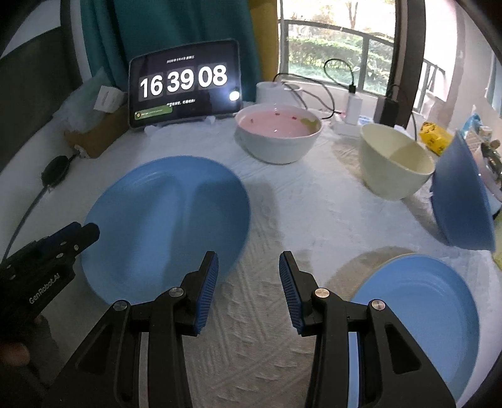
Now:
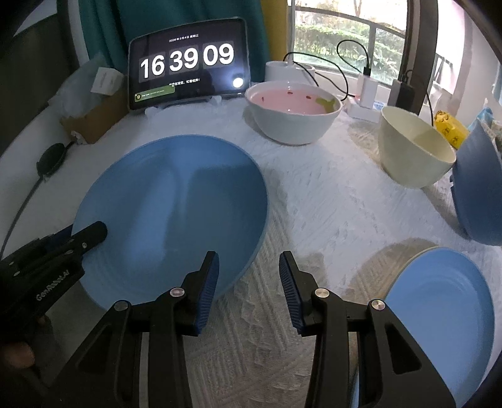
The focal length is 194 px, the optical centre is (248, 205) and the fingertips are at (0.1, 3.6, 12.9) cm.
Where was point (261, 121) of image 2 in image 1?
[249, 143]
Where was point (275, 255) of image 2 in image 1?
[257, 262]
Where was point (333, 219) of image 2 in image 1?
[311, 231]
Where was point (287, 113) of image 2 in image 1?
[271, 137]
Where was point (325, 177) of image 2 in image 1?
[306, 192]
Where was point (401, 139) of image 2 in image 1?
[378, 156]
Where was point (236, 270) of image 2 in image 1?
[223, 274]
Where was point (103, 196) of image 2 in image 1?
[107, 209]
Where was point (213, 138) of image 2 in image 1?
[205, 159]
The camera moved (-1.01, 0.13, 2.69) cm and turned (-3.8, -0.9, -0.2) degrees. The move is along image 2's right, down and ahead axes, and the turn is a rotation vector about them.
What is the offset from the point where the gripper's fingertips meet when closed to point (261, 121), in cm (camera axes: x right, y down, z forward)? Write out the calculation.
In image 1: (249, 143)
Lens distortion: small
With the camera's turn undone = (249, 143) rotated by (3.8, 0.9, 0.2) degrees = (252, 128)
Disparity in x = 252 - 261 = -9 px, too small to triangulate
Depth ≈ 21.0 cm
Right of the camera ≈ 1.6 cm
Down from the camera ≈ -9.7 cm
Offset = (right, down, depth) - fingertips = (1.6, -9.7, 21.0) - (0.1, 3.6, 12.9) = (1.5, -13.3, 8.1) cm
Would the fingertips close on that exact spot? no
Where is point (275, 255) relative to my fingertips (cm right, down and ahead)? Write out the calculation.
In image 1: (257, 262)
Lens distortion: small
With the camera's turn undone = (257, 262) rotated by (3.8, 0.9, 0.2) degrees = (260, 248)
Disparity in x = 260 - 275 = -15 px
Pixels from centre = 260 - 248 = 12 px
Depth = (focal length * move right - pixels from centre * move ahead) / disparity = (194 * (-1.01) - 12 * 2.69) / (-15) = (-195.94 - 32.28) / (-15) = -228.22 / (-15) = 15.2 cm
Right of the camera ≈ 2.2 cm
Down from the camera ≈ 4.1 cm
Offset = (right, down, depth) - fingertips = (2.2, 4.1, 15.2) - (0.1, 3.6, 12.9) = (2.1, 0.5, 2.3) cm
Would the fingertips close on that exact spot? no
